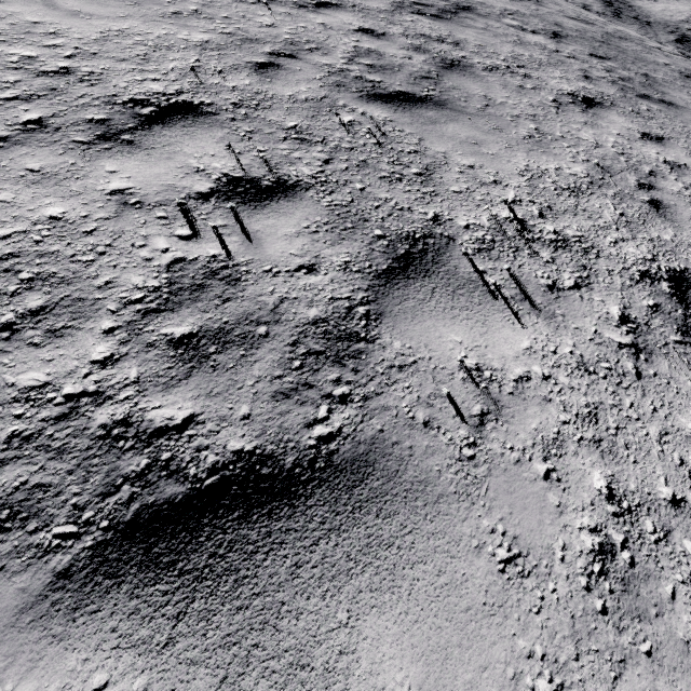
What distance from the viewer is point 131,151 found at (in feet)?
7.39

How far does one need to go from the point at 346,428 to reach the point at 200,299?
38.2 inches

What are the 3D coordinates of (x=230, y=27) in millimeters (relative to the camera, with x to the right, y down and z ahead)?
(-1265, -3498, 3801)

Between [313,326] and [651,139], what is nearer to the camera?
[313,326]

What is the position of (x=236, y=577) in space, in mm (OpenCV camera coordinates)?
(-356, 761, 1135)

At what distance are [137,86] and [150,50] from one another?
778 mm

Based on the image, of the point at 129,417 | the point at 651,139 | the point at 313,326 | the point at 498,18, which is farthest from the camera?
the point at 498,18

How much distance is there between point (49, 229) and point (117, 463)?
1.34 m

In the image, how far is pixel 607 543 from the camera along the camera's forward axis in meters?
1.43

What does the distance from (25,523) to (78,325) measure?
2.60ft

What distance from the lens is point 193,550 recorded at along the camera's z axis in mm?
1154

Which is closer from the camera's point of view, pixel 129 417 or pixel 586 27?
pixel 129 417

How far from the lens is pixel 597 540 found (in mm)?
1432

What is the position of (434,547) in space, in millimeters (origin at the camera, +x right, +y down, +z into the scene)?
(335, 760, 1298)

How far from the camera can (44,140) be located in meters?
2.17

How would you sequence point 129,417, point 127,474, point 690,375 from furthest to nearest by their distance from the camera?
point 690,375 → point 129,417 → point 127,474

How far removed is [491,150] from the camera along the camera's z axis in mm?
3426

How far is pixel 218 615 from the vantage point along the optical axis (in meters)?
1.07

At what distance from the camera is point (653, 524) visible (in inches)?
59.8

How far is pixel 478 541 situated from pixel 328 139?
297cm

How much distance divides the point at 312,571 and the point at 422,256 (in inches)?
73.1

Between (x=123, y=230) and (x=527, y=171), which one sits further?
(x=527, y=171)

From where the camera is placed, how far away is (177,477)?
1.27 metres
